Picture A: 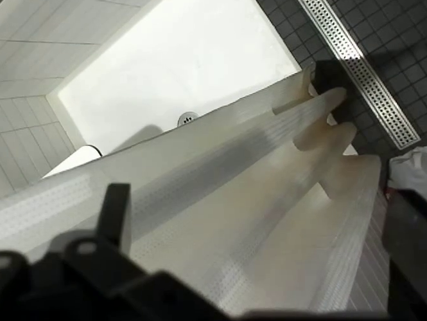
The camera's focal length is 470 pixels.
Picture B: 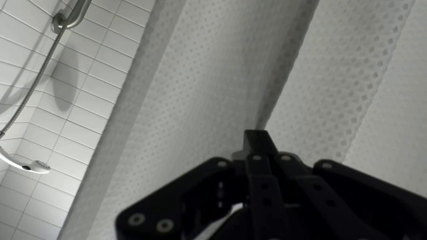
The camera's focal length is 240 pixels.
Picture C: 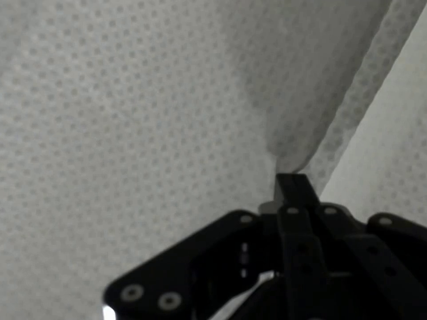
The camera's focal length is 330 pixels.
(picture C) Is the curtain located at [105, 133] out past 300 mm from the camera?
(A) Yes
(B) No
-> (B)
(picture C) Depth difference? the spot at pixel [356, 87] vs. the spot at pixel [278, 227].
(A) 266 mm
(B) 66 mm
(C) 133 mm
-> (B)
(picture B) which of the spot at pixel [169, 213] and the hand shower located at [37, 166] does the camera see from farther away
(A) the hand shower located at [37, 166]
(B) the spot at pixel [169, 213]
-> (A)
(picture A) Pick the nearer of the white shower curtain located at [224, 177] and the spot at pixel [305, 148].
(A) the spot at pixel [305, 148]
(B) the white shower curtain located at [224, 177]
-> (B)
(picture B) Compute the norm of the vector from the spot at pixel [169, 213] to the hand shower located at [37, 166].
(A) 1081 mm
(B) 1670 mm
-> (A)
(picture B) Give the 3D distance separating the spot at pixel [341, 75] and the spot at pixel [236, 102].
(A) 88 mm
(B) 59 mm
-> (A)
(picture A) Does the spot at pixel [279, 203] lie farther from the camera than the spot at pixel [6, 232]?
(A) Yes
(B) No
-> (A)
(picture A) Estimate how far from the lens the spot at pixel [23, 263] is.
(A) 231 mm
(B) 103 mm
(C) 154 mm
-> (B)
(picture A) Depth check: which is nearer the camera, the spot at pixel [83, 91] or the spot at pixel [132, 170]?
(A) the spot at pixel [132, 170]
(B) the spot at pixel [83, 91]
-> (A)
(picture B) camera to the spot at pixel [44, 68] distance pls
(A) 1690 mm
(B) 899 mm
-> (B)
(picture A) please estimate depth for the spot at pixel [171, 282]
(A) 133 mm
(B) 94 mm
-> (B)
